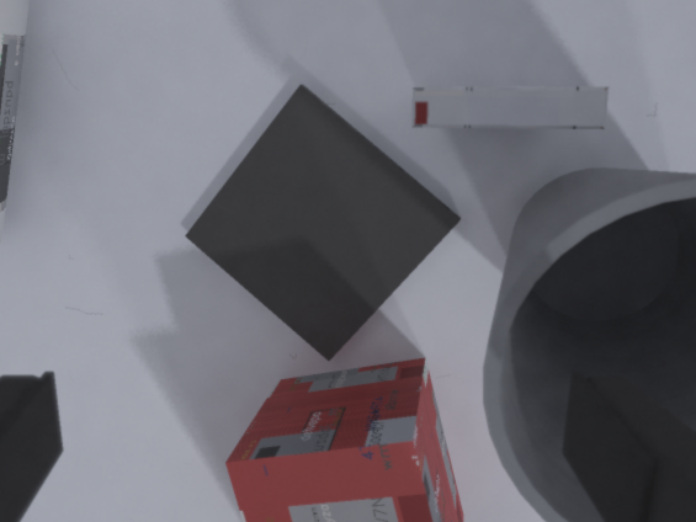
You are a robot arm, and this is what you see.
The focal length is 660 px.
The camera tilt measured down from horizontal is 72°.
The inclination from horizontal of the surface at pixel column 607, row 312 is 0°.
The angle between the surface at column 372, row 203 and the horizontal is 0°.
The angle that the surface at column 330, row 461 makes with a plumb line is 90°.
